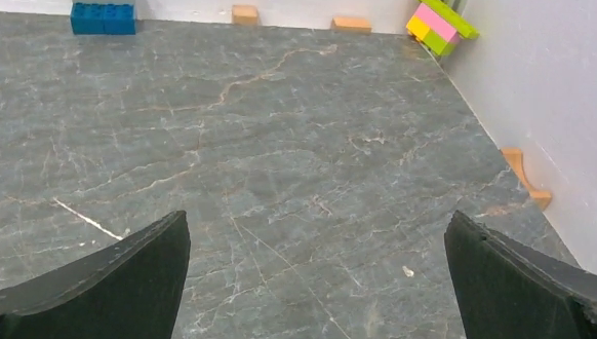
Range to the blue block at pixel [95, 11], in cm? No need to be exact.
50 centimetres.

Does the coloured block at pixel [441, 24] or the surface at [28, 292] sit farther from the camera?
The coloured block at pixel [441, 24].

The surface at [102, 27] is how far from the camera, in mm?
500 millimetres.

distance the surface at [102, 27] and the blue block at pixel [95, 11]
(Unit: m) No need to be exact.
0.02 metres.

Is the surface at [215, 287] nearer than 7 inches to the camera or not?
Nope.

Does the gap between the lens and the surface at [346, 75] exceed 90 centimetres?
Nope.

